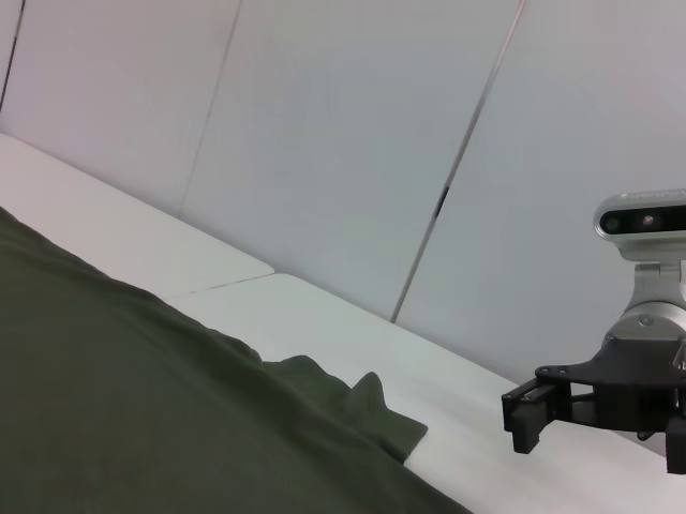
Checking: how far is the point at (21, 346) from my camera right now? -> About 51.5 cm.
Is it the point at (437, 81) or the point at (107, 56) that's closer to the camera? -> The point at (437, 81).
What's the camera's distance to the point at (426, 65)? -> About 87.9 cm.
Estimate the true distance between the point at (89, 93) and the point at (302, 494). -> About 85.8 cm.
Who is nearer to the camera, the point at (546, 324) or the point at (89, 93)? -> The point at (546, 324).
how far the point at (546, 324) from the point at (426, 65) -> About 37.9 cm.
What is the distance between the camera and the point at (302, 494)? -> About 45.9 cm.
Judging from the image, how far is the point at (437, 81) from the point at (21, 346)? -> About 60.7 cm.
